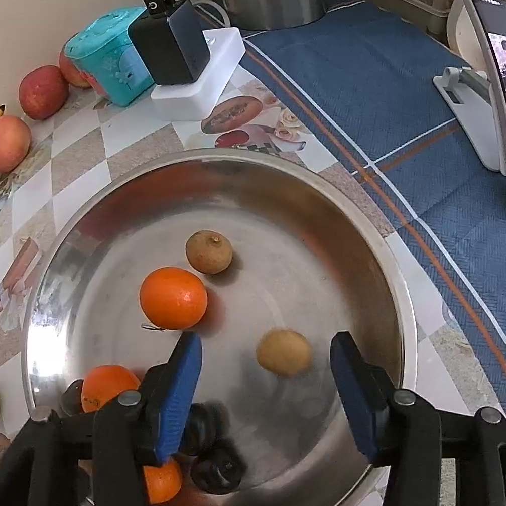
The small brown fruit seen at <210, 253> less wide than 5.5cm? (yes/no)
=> yes
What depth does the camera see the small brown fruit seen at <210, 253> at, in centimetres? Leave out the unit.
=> 16.5
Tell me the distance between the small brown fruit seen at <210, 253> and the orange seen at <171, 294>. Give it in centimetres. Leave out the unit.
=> 3.2
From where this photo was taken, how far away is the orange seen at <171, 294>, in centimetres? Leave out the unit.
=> 14.9
